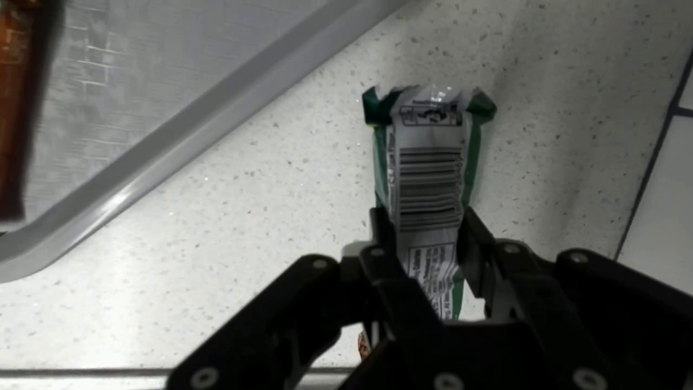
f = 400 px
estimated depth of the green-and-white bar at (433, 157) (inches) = 5.7
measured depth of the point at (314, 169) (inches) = 8.5
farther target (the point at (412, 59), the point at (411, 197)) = point at (412, 59)
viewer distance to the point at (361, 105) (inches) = 8.1
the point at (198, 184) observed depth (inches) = 8.2
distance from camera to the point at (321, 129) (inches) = 8.2
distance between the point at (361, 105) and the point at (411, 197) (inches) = 3.0
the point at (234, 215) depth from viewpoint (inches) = 8.5
